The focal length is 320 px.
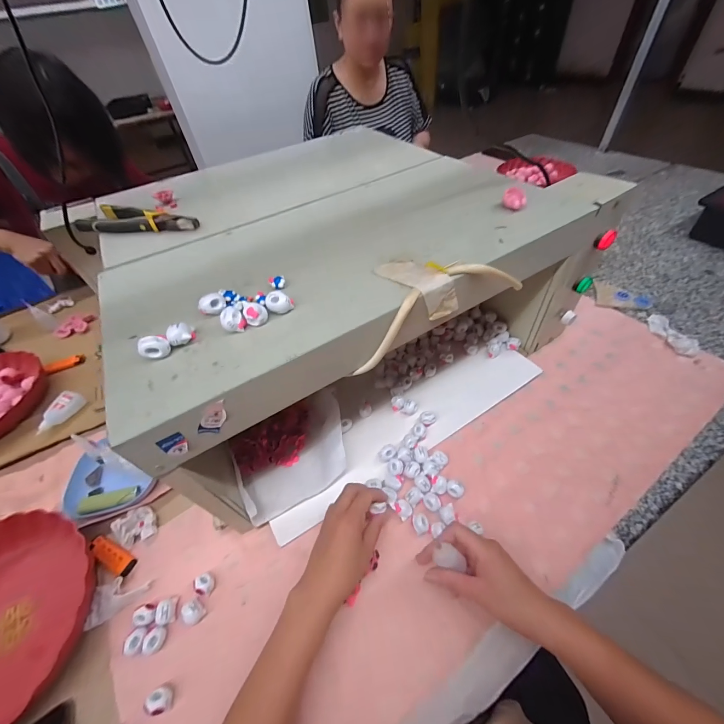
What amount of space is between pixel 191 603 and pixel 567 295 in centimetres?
72.0

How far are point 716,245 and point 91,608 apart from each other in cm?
141.7

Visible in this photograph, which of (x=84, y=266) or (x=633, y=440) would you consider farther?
(x=84, y=266)

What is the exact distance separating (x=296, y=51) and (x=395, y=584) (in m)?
1.955

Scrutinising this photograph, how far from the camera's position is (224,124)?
1407mm

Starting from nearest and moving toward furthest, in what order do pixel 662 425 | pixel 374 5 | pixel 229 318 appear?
pixel 229 318 → pixel 662 425 → pixel 374 5

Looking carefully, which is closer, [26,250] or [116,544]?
[116,544]

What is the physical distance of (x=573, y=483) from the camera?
1.481ft

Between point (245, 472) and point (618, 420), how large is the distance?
1.966 feet

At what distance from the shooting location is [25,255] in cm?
79.3

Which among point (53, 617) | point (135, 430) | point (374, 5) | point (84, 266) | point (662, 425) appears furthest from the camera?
point (374, 5)

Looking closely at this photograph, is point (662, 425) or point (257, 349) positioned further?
point (662, 425)

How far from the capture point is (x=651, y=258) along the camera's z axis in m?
0.790

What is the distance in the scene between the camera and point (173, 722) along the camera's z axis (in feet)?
1.133

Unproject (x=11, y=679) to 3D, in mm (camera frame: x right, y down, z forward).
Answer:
(-445, 403, 402)

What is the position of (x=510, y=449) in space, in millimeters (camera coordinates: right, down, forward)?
(230, 135, 490)

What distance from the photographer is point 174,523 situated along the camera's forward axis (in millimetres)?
472

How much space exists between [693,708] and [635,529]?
0.182 m

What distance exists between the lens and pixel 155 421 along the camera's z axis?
10.18 inches

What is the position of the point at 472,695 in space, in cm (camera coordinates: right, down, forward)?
(11.5, 34.6, 32.9)

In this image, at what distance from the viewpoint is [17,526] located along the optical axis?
45.0 cm

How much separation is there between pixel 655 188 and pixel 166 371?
4.824ft

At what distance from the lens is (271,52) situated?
1.335m
